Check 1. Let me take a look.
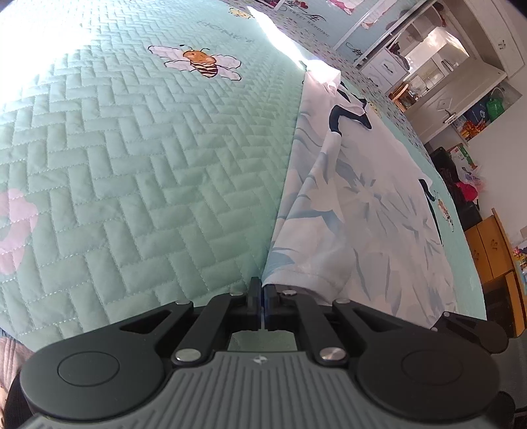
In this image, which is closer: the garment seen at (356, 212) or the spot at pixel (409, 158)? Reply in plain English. Of the garment seen at (356, 212) and the spot at pixel (409, 158), the camera is closer to the garment seen at (356, 212).
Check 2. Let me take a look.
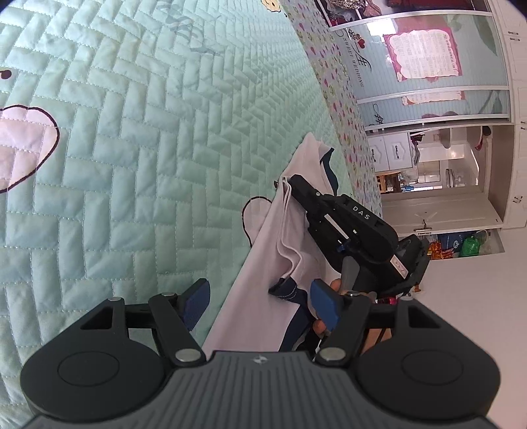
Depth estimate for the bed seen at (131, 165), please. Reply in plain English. Along the camera's viewing axis, the bed seen at (131, 165) is 124 millimeters out.
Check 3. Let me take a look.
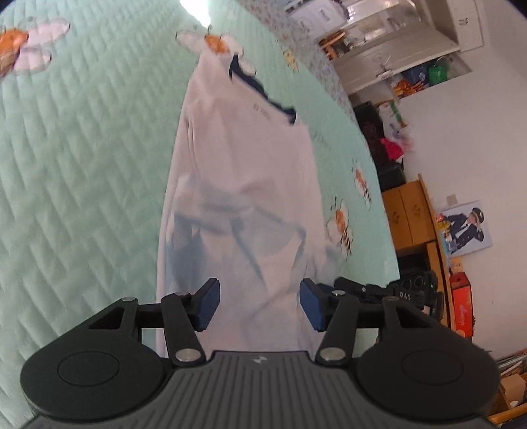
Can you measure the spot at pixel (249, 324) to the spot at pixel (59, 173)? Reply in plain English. From the spot at pixel (249, 324) to the spot at pixel (59, 173) it is 175 millimeters.
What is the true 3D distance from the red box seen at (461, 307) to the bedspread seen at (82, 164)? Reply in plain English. The direct distance between the red box seen at (461, 307) and the bedspread seen at (82, 164) works out to 1461 millimeters.
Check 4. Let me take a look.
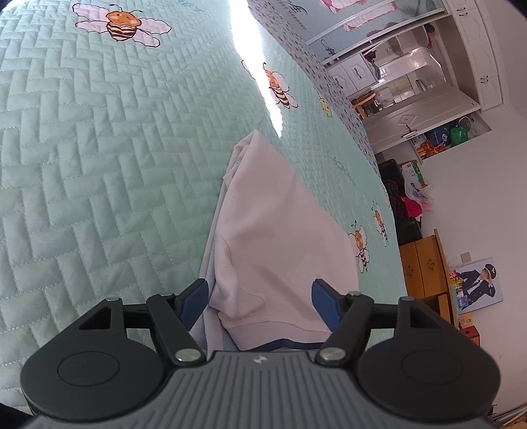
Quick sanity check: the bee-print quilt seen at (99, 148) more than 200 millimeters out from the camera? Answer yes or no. No.
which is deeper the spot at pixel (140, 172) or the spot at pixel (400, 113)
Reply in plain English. Depth comparison of the spot at pixel (140, 172) and the spot at pixel (400, 113): the farther is the spot at pixel (400, 113).
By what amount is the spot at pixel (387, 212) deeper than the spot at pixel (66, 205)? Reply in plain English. Behind the spot at pixel (66, 205), at a greater camera distance, sits the spot at pixel (387, 212), by 782 millimeters.
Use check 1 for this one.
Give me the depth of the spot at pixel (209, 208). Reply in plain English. The z-distance from the camera to the spot at pixel (209, 208) is 171 millimeters.
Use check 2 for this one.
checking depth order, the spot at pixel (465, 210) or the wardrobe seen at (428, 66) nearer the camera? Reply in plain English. Between the spot at pixel (465, 210) and the wardrobe seen at (428, 66), the lens is nearest to the wardrobe seen at (428, 66).
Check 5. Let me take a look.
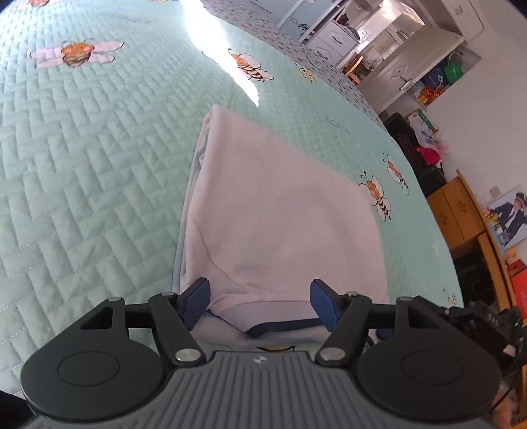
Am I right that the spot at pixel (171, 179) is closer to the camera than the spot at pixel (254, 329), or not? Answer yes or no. No.
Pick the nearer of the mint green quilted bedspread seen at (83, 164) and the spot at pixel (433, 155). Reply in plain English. Looking at the mint green quilted bedspread seen at (83, 164) and the spot at pixel (433, 155), what sits nearer the lens is the mint green quilted bedspread seen at (83, 164).
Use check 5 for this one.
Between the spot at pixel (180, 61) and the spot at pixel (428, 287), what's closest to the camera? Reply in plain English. Checking the spot at pixel (180, 61) against the spot at pixel (428, 287), the one with less depth is the spot at pixel (180, 61).
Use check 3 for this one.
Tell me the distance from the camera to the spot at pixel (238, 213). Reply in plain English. Relative to the camera, the spot at pixel (238, 213) sits at a depth of 211 millimeters.
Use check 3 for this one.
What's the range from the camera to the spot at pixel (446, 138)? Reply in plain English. The spot at pixel (446, 138) lies at roughly 1422 millimeters from the camera.
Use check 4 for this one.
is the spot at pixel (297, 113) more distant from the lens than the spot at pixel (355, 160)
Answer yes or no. No.
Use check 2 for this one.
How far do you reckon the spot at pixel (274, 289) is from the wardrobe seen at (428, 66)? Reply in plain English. As the crow flies, the spot at pixel (274, 289) to the wardrobe seen at (428, 66) is 2085 millimeters.
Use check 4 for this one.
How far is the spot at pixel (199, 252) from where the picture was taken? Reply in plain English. The camera sees the spot at pixel (199, 252) at a depth of 164 millimeters.
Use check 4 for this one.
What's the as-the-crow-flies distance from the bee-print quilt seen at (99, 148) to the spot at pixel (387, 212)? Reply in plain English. The straight-line distance between the bee-print quilt seen at (99, 148) and the spot at pixel (387, 212) is 971 millimeters.
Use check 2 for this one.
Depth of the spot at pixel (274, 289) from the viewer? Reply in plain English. The camera's distance to the spot at pixel (274, 289) comes out to 233 millimeters.
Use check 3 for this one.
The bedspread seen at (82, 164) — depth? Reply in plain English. Along the camera's viewing axis, the bedspread seen at (82, 164) is 119 millimeters out.
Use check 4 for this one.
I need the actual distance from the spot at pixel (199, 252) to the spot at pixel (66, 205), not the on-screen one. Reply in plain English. The 3D distance between the spot at pixel (199, 252) and the spot at pixel (66, 205) comes to 94 millimeters.
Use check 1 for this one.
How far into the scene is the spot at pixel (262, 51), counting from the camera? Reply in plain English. In camera coordinates, the spot at pixel (262, 51) has a depth of 426 millimeters.
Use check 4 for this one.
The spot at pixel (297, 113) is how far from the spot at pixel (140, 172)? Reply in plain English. distance from the spot at pixel (140, 172) to the spot at pixel (297, 113) is roughly 382 millimeters
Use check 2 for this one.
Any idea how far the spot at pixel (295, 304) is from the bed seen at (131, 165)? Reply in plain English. The distance from the spot at pixel (295, 304) to the bed seen at (131, 165) is 218 millimeters.
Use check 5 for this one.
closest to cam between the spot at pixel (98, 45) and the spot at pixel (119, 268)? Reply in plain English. Of the spot at pixel (98, 45) and the spot at pixel (119, 268), the lower depth value goes to the spot at pixel (119, 268).
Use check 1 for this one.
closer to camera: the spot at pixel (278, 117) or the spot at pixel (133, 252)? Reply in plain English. Of the spot at pixel (278, 117) and the spot at pixel (133, 252), the camera is closer to the spot at pixel (133, 252).
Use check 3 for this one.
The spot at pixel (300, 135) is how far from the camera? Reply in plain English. Looking through the camera, the spot at pixel (300, 135) is about 355 millimeters away.
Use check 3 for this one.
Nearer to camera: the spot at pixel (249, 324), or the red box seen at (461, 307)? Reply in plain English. Out of the spot at pixel (249, 324) and the red box seen at (461, 307), closest to the camera is the spot at pixel (249, 324).
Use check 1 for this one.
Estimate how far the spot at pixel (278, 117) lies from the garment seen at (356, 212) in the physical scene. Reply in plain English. From the garment seen at (356, 212) to the spot at pixel (278, 117) it is 152 millimeters.
